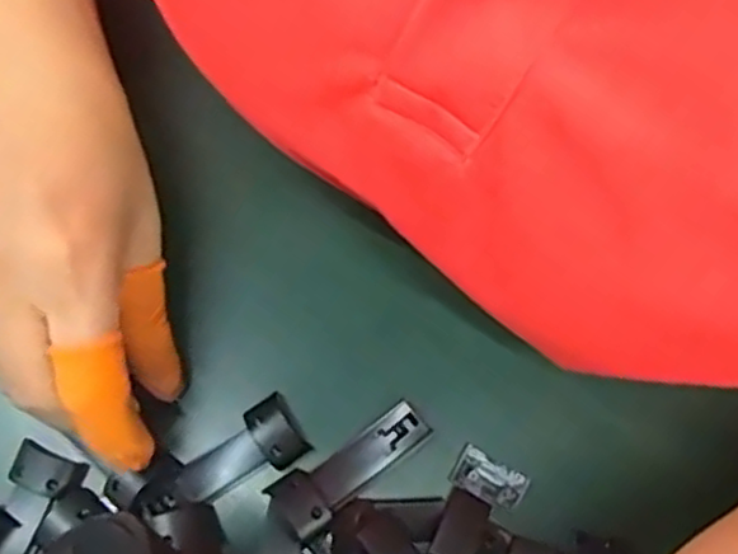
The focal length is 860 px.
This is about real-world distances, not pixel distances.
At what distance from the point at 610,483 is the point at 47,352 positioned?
204mm

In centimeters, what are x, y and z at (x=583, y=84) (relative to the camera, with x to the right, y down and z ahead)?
(4.6, -4.1, 18.8)

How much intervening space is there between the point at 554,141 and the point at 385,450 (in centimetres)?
15.2

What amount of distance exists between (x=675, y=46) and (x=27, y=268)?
0.182m

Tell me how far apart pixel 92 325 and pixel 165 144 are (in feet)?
0.368

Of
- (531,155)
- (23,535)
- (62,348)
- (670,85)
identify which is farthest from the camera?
(23,535)

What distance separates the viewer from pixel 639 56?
18.0 cm

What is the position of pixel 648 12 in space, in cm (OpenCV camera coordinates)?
(5.6, -5.3, 17.5)

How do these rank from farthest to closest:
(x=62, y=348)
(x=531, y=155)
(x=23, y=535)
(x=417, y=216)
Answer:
(x=23, y=535) → (x=62, y=348) → (x=417, y=216) → (x=531, y=155)

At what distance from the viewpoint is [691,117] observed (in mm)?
179

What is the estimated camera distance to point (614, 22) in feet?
0.589

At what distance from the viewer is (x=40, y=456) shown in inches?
12.15

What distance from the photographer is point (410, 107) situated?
210 mm

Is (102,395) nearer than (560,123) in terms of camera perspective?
No

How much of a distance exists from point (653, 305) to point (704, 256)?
0.022 meters

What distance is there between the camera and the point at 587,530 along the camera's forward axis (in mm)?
316

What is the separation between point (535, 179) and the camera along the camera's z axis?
7.98 inches

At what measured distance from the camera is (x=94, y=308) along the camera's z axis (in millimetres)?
254

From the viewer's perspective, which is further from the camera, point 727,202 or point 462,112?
point 462,112

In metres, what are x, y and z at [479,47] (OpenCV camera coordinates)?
(0.025, -0.051, 0.195)

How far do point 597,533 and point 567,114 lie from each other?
0.594ft

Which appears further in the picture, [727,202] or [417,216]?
[417,216]

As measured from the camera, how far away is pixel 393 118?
21.5 centimetres
